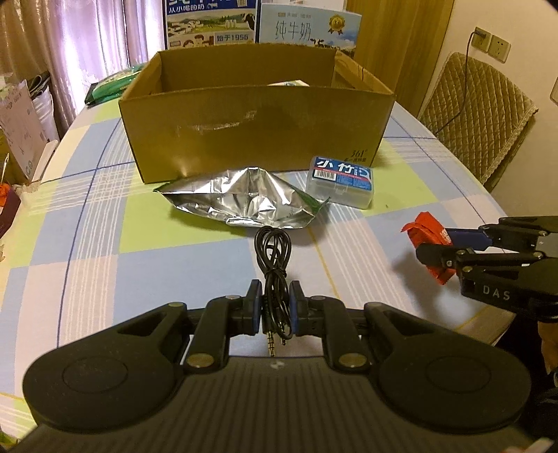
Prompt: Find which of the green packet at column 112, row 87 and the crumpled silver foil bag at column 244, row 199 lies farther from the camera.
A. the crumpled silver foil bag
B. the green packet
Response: B

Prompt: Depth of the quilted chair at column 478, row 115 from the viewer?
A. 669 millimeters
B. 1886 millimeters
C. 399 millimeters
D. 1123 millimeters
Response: A

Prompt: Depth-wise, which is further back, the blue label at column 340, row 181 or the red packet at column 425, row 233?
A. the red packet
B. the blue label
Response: B

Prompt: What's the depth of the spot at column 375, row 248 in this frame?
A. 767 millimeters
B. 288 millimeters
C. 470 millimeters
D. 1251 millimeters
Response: B

